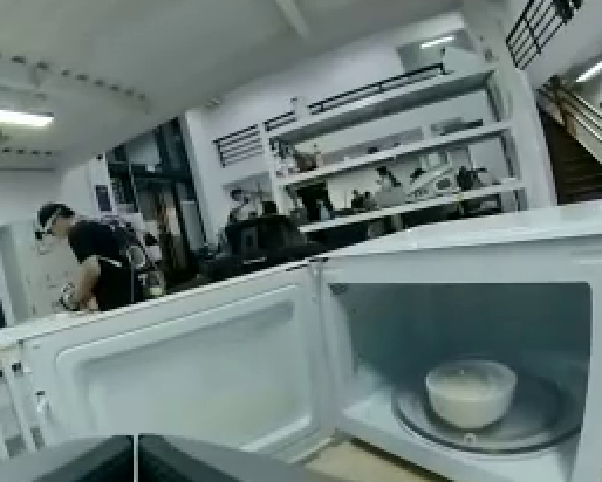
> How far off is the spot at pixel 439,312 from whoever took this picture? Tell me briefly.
I'd estimate 0.63 metres.
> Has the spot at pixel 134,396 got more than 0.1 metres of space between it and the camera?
yes
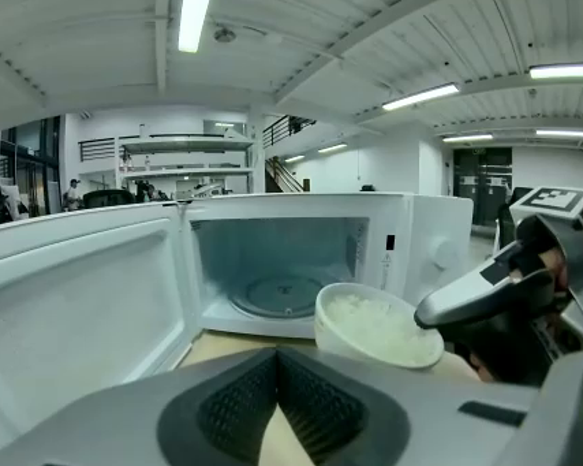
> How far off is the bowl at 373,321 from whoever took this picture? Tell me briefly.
I'd estimate 0.16 metres.
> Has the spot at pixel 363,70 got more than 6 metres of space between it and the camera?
no
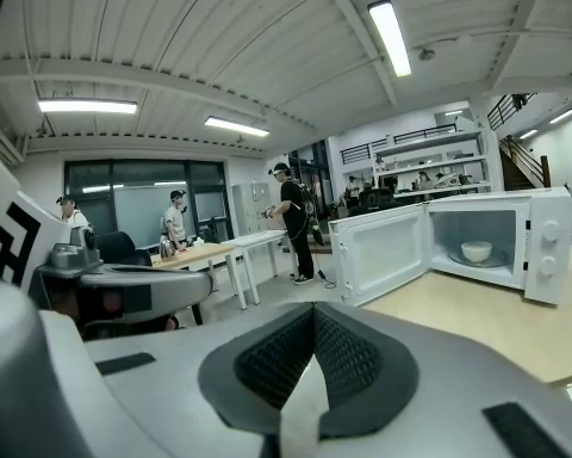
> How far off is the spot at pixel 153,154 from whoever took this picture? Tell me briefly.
I'd estimate 3.22 metres.
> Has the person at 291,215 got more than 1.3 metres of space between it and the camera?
yes
